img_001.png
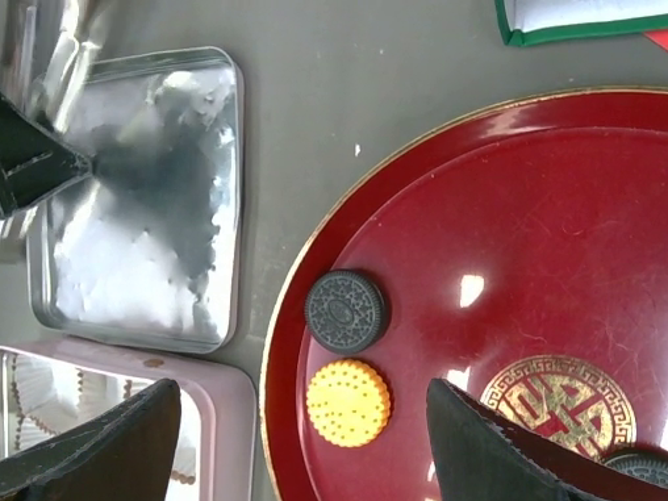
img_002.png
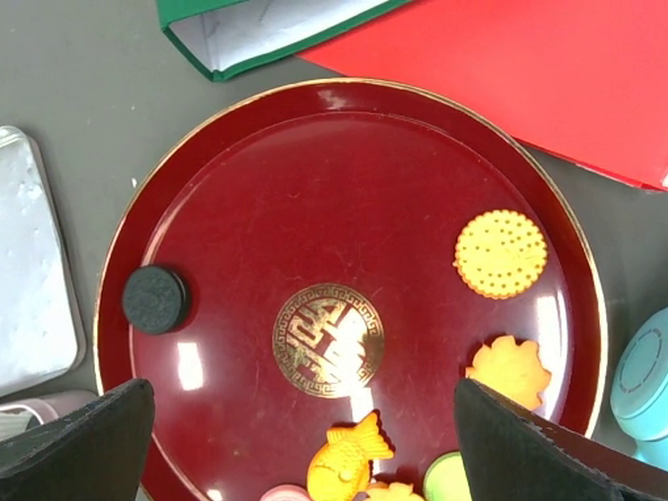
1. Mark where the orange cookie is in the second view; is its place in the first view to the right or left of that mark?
Left.
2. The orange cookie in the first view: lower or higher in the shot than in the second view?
Lower.
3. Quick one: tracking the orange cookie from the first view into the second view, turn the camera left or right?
Right.
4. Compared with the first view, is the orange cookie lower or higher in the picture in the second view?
Higher.
